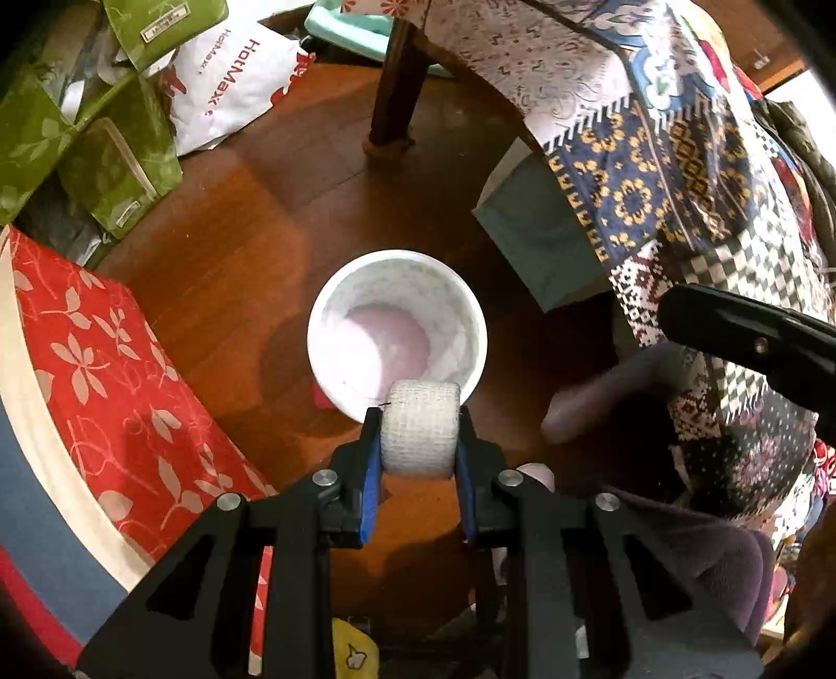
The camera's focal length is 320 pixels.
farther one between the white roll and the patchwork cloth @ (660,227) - the patchwork cloth
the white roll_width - 2.5 centimeters
